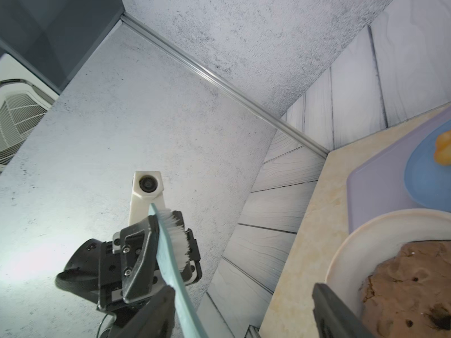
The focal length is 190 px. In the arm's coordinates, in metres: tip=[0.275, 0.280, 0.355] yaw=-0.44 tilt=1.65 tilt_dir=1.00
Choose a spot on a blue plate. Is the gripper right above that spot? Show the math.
Blue plate: at (443, 190)
Spot straight below the gripper: below the image
Error right in the image: about 0.148 m
Error up in the image: about 0.235 m
Image right, in the arm's axes = (cos(yaw), sin(yaw)) = (cos(-0.44), sin(-0.44)) = (0.905, -0.426)
Image up, in the arm's axes = (-sin(yaw), cos(yaw)) = (0.426, 0.905)
Move = error right * image right + error up * image up = 0.148 * (0.905, -0.426) + 0.235 * (0.426, 0.905) = (0.234, 0.150) m
New position = tip + move = (0.275, 0.280) + (0.234, 0.150) = (0.509, 0.430) m
Distance to move = sqrt(0.234^2 + 0.150^2) = 0.278 m
Lined up (within 0.02 m)? 0.278 >= 0.02, so no
